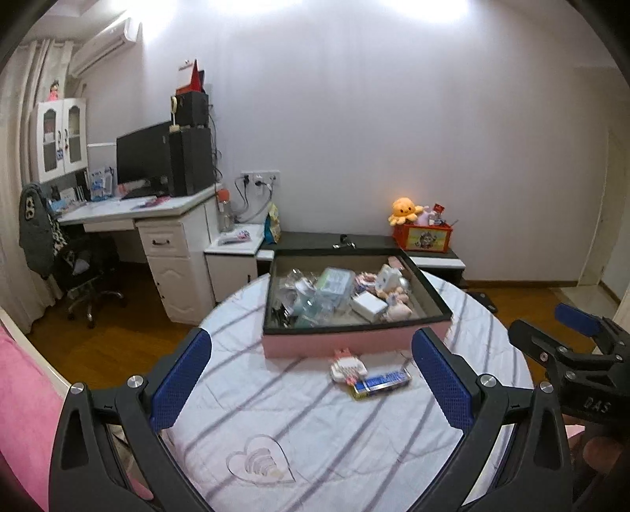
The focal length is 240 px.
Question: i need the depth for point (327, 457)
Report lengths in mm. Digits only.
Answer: 190

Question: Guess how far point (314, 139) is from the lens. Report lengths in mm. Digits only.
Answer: 1295

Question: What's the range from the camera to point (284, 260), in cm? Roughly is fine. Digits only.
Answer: 51

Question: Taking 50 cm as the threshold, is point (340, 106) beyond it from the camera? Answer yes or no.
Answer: yes

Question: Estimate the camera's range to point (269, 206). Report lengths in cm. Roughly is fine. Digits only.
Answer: 147

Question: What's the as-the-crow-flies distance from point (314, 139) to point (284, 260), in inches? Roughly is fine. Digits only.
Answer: 42

